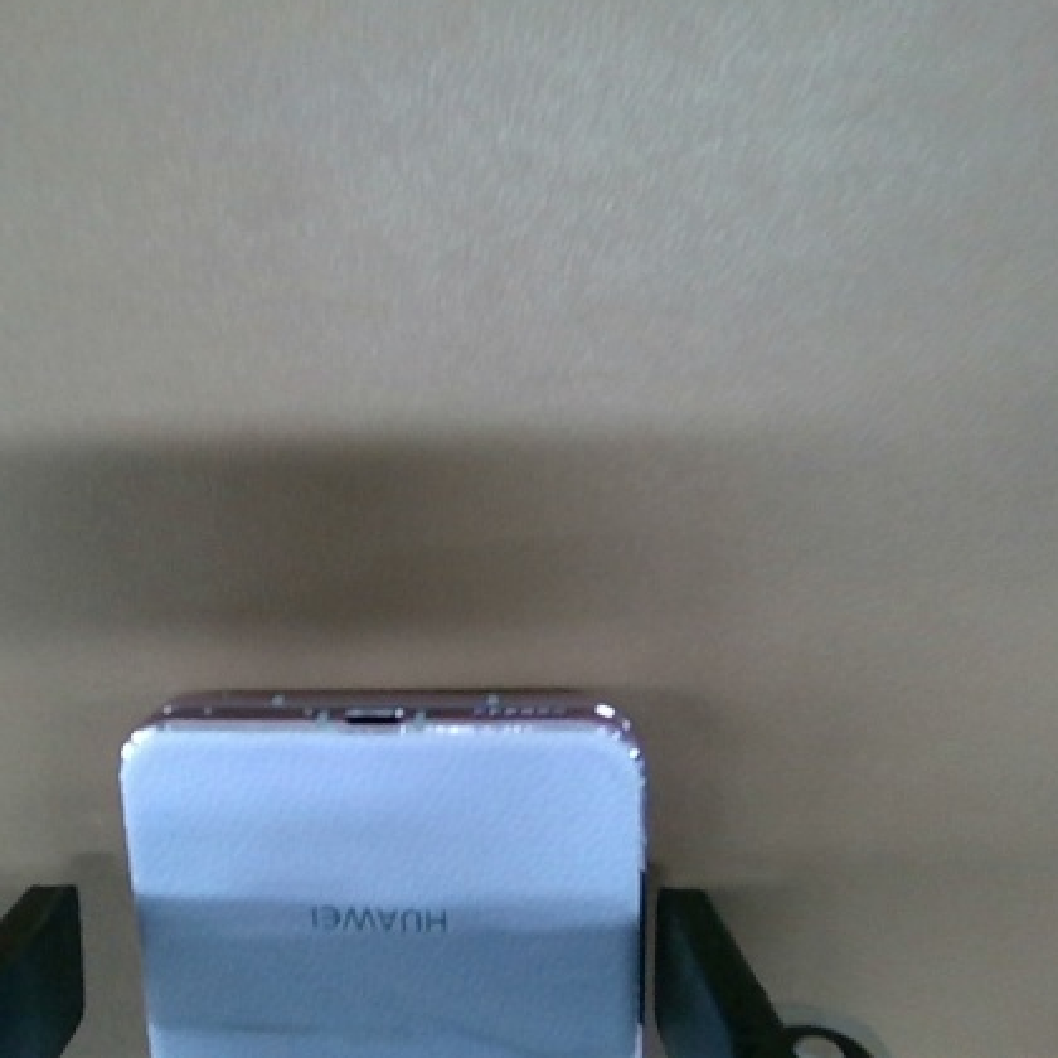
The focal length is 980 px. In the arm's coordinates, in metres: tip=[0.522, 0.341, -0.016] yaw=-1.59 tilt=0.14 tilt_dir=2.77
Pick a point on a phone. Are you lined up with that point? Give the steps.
Phone: pixel (386, 885)
Where the gripper would land: (369, 911)
Offset right in the picture ≈ 0.006 m
Offset up in the picture ≈ 0.020 m
Picture right, in the arm's axes = (cos(yaw), sin(yaw)) = (cos(-1.59), sin(-1.59)) = (-0.019, -1.000)
Picture up, in the arm's axes = (-sin(yaw), cos(yaw)) = (1.000, -0.019)
Move = offset right × picture right + offset up × picture up = 0.006 × (-0.019, -1.000) + 0.020 × (1.000, -0.019) = (0.020, -0.006) m
Goal = tip + move = (0.522, 0.341) + (0.020, -0.006) = (0.542, 0.335) m
Length of the move = √(0.020² + (-0.006)²) = 0.021 m
Lined up (within 0.02 m)? 0.021 ≥ 0.02, so no
